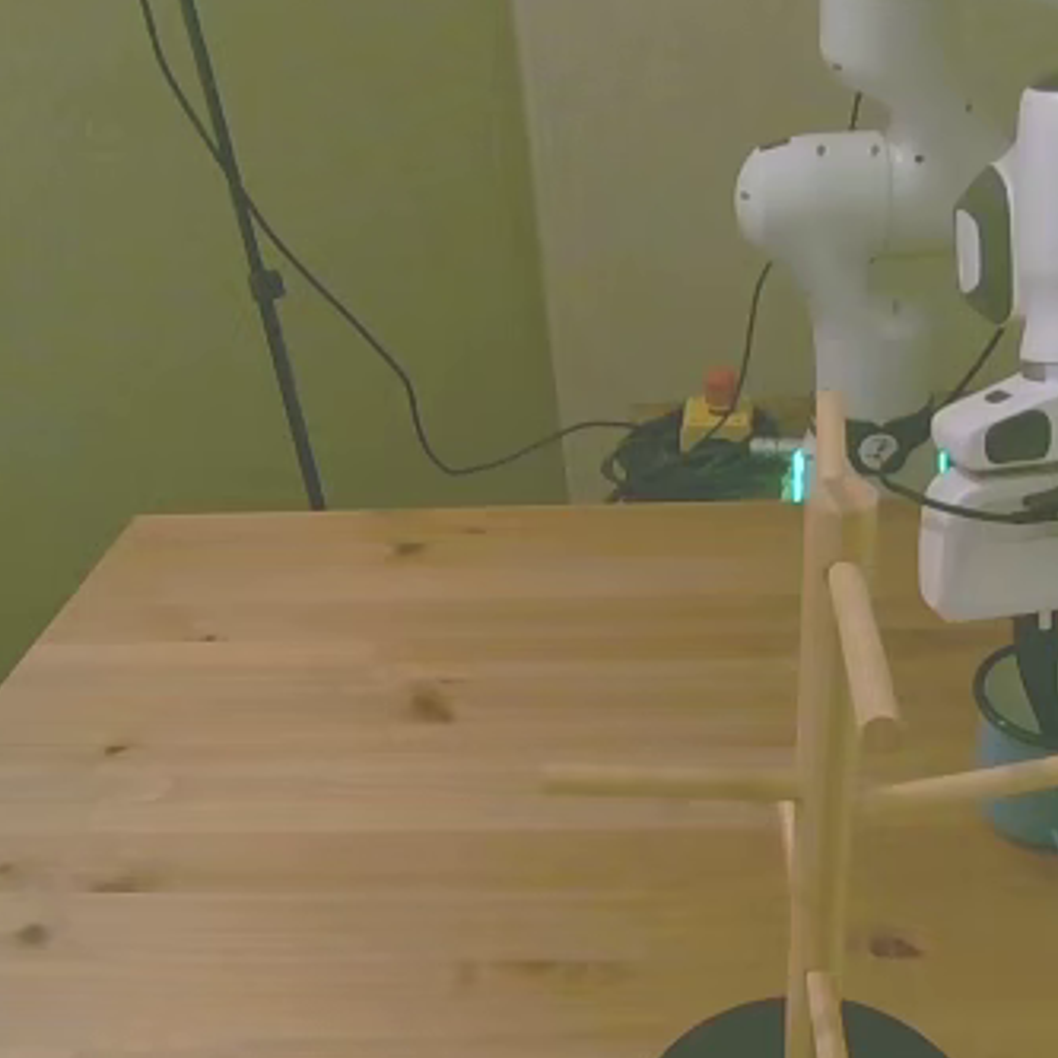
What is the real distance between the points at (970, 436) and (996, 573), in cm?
7.5
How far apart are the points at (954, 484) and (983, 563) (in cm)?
4.5
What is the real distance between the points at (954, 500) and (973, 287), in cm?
12.3
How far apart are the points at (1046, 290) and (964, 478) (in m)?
0.094
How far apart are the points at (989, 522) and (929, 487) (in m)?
0.036
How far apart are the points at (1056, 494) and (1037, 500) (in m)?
0.009
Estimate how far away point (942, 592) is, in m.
0.622
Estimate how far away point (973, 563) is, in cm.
62.1
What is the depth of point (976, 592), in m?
0.625
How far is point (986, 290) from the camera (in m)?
0.638
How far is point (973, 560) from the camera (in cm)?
62.0
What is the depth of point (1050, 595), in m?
0.628
